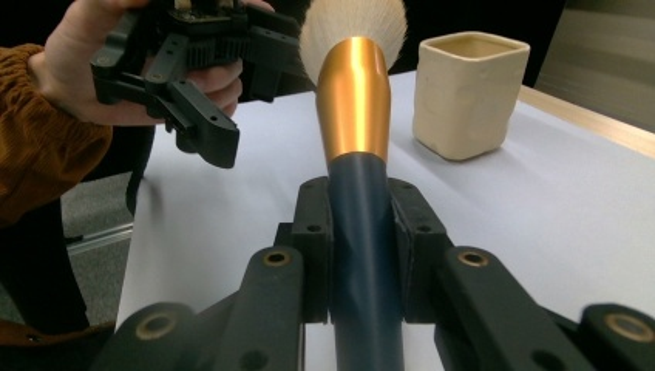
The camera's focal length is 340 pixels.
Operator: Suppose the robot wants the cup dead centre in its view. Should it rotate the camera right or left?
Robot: right
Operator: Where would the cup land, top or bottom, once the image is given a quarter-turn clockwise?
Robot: bottom
